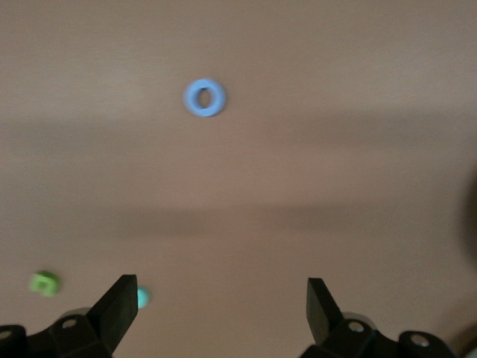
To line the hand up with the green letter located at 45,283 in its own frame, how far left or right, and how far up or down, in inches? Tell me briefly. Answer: Shift 8.1 in to the left and 2.5 in down.
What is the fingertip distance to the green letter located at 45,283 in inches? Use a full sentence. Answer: Measured from the fingertips, the green letter located at 45,283 is 10.3 in away.
